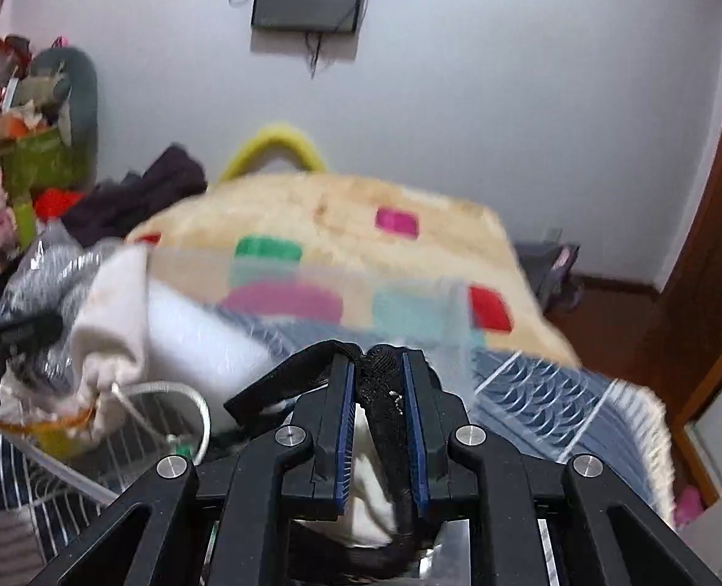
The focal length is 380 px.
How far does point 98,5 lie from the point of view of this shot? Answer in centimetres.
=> 101.3
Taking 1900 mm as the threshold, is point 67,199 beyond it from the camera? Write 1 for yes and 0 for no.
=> 0
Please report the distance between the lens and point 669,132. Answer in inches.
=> 50.9
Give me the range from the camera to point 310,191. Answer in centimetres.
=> 74.1
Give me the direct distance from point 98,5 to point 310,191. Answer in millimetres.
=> 1516
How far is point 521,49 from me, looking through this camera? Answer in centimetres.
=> 118.3
